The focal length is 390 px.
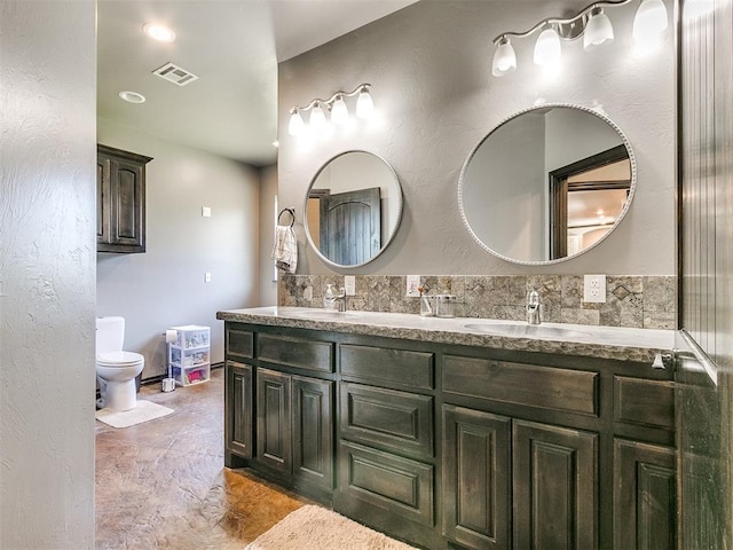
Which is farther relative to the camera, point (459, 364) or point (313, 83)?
point (313, 83)

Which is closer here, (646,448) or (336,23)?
(646,448)

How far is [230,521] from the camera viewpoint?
177cm

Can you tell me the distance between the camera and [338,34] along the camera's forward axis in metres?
2.46

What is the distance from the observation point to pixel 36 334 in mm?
842

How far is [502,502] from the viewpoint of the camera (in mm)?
1349

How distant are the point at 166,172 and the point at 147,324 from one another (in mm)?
1636

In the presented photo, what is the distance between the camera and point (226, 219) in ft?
15.8

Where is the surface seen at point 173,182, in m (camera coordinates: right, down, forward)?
(-2.11, -1.01, 4.23)

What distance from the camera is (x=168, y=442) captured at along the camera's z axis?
8.66 feet

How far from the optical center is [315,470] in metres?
1.83

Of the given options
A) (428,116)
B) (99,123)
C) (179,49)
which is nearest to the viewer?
(428,116)

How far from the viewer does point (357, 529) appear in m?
1.68

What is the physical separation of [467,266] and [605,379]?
0.91 meters

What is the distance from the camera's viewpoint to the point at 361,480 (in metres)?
1.71

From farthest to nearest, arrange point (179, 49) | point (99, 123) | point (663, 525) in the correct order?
point (99, 123) → point (179, 49) → point (663, 525)

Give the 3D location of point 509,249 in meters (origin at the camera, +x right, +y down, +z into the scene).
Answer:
(0.70, -0.13, 1.90)

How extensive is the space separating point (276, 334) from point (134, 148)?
311 centimetres

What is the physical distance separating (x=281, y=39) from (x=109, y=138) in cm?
229

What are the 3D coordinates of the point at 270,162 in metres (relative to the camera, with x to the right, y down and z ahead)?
(-1.24, -1.47, 5.03)

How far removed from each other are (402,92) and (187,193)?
3.09 m

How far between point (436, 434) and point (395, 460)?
0.23 metres

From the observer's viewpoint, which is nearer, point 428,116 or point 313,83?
point 428,116
